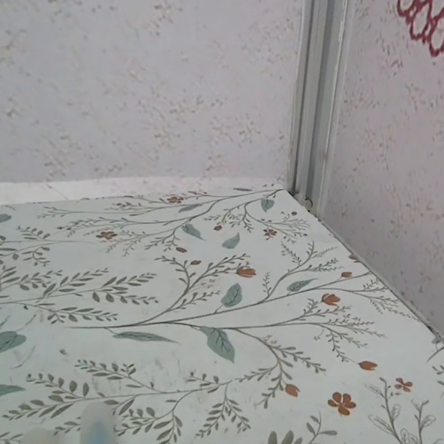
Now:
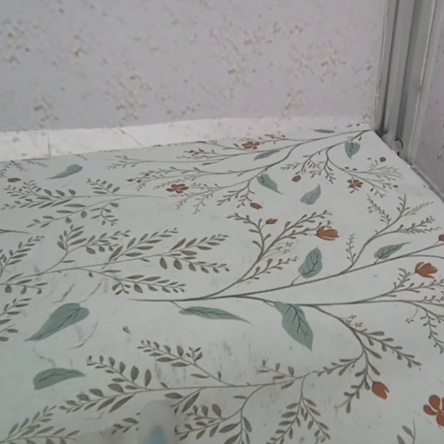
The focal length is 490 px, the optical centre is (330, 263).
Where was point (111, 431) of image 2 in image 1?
[54, 433]
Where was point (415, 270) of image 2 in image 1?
[322, 300]
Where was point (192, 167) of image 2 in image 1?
[120, 217]
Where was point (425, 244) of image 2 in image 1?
[330, 280]
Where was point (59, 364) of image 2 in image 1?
out of view
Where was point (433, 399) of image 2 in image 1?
[336, 395]
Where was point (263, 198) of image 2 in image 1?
[188, 244]
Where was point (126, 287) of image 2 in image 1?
[61, 317]
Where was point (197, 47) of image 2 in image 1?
[126, 114]
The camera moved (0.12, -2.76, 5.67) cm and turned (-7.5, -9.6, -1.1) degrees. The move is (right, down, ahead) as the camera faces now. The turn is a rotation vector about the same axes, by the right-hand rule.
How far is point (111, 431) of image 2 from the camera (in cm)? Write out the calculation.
In image 1: (54, 433)
Lens distortion: small, but non-square pixels can throw off triangulation
Depth by eye ≈ 22.3 cm
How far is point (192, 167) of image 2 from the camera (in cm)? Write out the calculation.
In image 1: (120, 217)
Lens distortion: small, but non-square pixels can throw off triangulation
Depth by eye ≈ 41.4 cm
